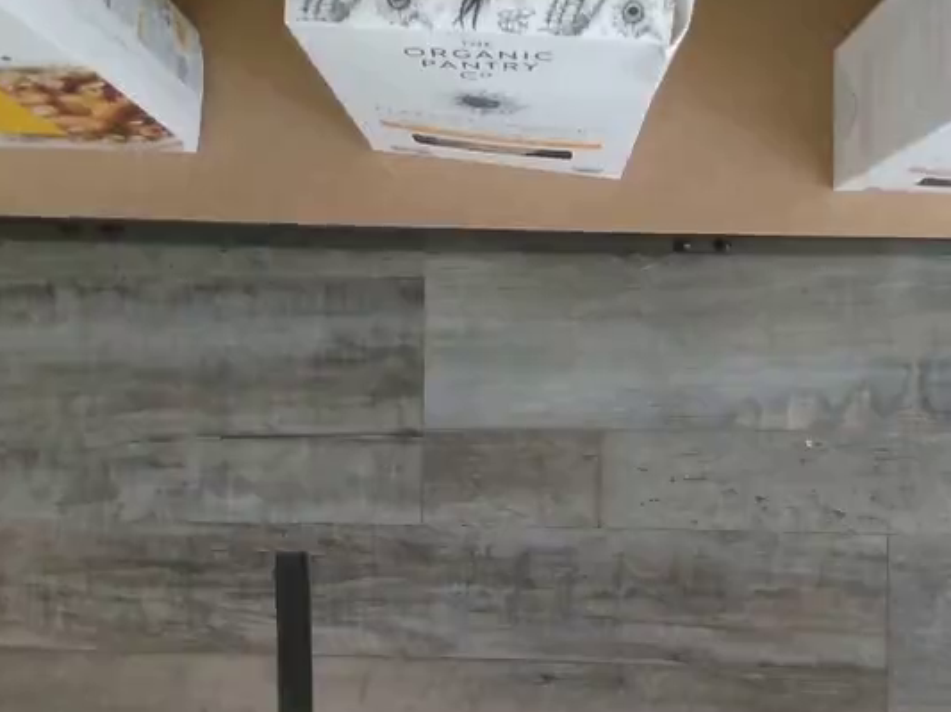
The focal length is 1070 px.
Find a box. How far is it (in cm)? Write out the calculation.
Position in the image: (491, 57)
Edge pixels: (316, 65), (668, 65)
Size in the image = 668 - 316 = 352 px
Actual size ≈ 12.1 cm
Distance from the camera = focal length * actual size / size in the image = 1070 * 12.1 / 352 = 36.8 cm
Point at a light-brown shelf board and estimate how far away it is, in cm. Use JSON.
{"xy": [732, 152], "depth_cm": 50.5}
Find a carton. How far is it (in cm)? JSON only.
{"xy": [939, 72], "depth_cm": 36.8}
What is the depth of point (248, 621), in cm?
58.8
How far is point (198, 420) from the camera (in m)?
0.590
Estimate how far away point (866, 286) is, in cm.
57.3
